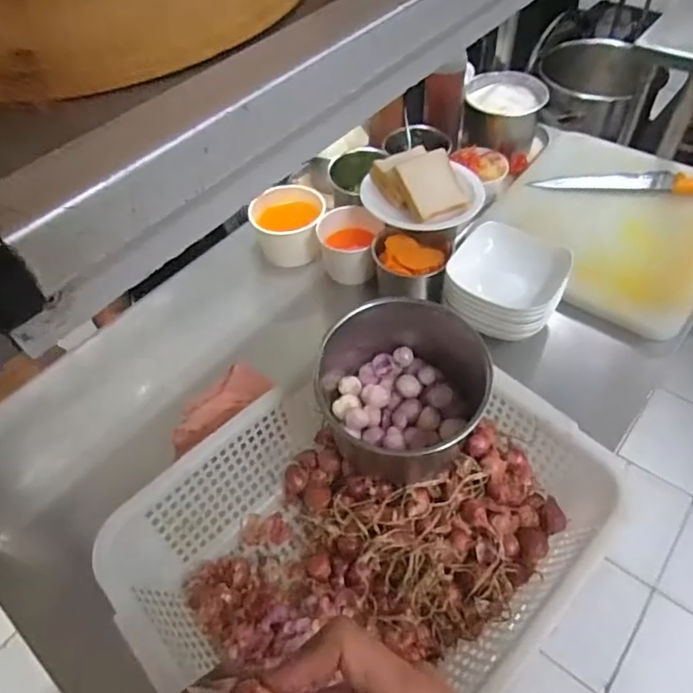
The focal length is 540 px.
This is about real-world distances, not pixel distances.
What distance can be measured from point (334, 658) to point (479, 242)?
2.033 ft

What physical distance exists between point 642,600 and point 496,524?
1035 millimetres

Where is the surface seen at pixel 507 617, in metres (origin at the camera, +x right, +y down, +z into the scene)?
(0.155, 0.261, 0.523)

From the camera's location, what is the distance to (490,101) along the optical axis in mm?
1001

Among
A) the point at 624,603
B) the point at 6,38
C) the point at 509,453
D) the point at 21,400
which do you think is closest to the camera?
the point at 6,38

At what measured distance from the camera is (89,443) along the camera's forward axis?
2.340 ft

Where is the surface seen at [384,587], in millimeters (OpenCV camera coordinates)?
(39, 248, 559)

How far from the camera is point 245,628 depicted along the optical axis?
543 millimetres

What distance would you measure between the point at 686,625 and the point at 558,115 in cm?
134.5

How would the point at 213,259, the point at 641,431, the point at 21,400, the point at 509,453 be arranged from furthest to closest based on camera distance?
the point at 641,431 → the point at 213,259 → the point at 21,400 → the point at 509,453

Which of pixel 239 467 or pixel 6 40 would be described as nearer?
pixel 6 40

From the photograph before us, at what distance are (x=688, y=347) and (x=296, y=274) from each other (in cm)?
136.7

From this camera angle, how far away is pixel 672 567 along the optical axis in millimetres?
1643

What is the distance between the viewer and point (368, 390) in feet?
2.061

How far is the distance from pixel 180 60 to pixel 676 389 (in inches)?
73.20

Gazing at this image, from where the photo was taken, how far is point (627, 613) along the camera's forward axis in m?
1.299

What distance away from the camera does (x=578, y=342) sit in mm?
781

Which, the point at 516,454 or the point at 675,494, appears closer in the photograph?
the point at 516,454

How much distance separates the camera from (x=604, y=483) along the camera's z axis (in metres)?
0.532

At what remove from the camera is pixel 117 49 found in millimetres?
145

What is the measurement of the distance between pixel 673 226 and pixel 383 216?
48.7 centimetres

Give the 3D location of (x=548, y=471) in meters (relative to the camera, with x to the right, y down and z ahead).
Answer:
(0.222, 0.138, 0.597)

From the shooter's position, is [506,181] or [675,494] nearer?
[506,181]
